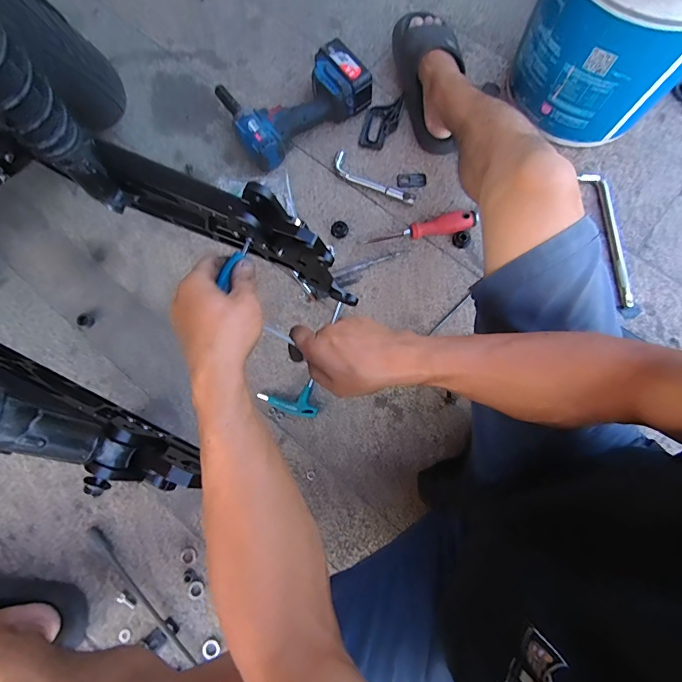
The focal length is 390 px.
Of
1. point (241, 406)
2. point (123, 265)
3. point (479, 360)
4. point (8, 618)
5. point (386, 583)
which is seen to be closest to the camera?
point (241, 406)

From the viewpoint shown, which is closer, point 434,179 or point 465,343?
point 465,343

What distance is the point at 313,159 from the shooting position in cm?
71.9

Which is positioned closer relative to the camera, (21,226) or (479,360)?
(479,360)

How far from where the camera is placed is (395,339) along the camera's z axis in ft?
1.25

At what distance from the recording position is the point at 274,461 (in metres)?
0.31

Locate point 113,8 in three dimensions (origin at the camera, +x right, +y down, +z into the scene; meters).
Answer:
(-0.459, -0.669, 0.794)

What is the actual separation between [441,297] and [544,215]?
276mm

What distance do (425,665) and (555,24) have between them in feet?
2.67

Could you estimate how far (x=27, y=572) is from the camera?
0.58 meters

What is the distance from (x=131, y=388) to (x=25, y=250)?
325 millimetres

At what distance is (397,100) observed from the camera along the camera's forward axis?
737 mm

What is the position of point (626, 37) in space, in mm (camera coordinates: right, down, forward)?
(374, -397, 516)

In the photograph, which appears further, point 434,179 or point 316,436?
point 434,179

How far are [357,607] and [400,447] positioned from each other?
249 millimetres

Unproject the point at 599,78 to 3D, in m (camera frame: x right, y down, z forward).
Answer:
(0.375, -0.381, 0.572)

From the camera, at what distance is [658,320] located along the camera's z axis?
0.64 metres

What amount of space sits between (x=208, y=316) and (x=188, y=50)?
739 millimetres

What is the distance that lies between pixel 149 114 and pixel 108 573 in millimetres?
793

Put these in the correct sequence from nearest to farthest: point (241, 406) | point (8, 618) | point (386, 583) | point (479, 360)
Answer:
point (241, 406), point (479, 360), point (386, 583), point (8, 618)

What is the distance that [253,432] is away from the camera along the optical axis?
30.0cm

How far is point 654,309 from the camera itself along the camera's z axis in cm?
64.3

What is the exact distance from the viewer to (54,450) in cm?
26.6
